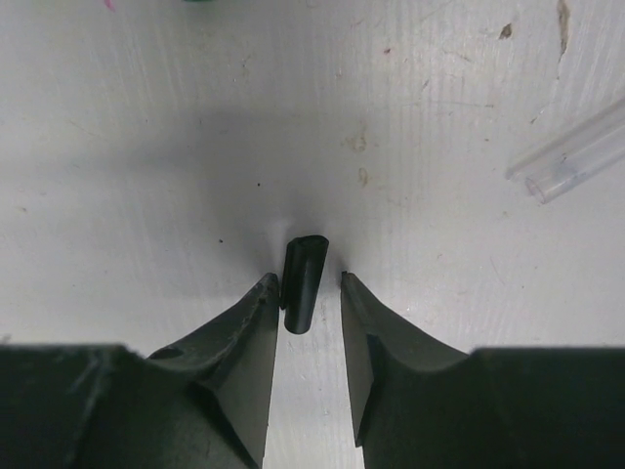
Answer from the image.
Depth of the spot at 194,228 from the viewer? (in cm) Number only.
14.0

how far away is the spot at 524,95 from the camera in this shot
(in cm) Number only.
12.0

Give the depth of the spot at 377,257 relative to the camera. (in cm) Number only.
14.6

